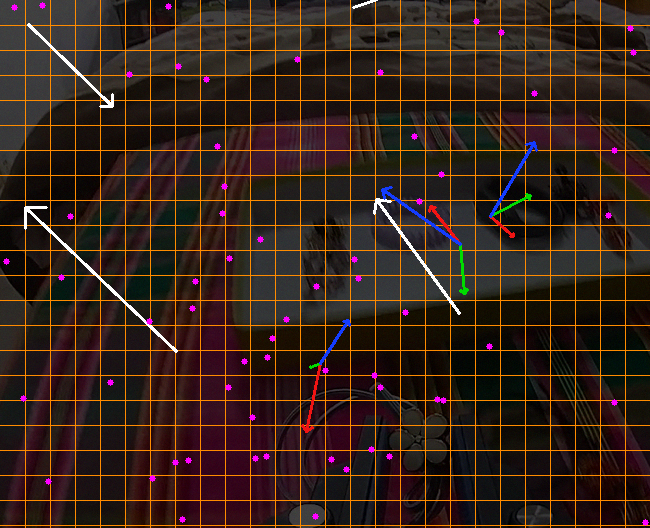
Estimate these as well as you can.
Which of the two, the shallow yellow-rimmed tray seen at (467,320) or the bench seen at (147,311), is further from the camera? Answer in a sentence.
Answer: My answer is the bench.
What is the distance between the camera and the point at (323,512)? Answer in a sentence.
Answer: It's roughly 7.5 cm from the lens.
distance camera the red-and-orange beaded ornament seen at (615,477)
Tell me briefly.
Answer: Depth: 14.2 cm.
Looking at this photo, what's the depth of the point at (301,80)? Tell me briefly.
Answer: 80.0 cm or so.
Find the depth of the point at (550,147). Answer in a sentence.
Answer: I'd estimate 40.5 cm.
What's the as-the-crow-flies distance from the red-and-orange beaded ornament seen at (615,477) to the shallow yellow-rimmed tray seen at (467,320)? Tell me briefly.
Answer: roughly 10.3 cm
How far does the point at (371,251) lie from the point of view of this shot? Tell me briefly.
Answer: 28.8 cm or so.
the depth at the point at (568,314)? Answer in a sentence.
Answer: It's about 22.1 cm away.
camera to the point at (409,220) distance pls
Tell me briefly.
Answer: 31.0 cm or so.
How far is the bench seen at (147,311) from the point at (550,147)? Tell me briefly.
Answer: Close to 38.7 cm.
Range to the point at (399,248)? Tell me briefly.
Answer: About 28.5 cm from the camera.
